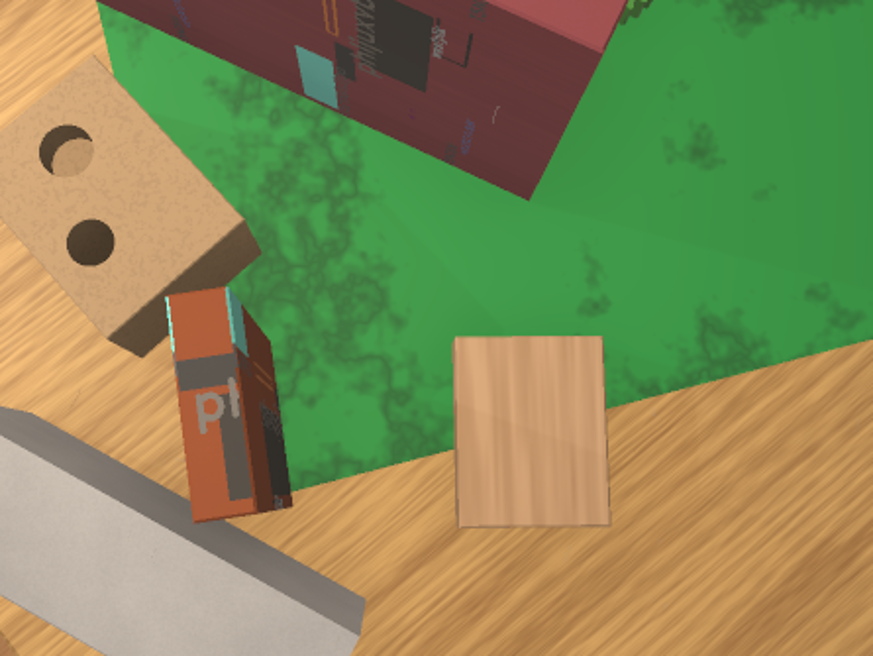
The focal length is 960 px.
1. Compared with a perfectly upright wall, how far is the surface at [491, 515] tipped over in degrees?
88
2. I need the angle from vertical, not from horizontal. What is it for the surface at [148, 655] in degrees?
90
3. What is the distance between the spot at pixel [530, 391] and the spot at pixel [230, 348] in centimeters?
12.3
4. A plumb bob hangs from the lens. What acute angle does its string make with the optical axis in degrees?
10
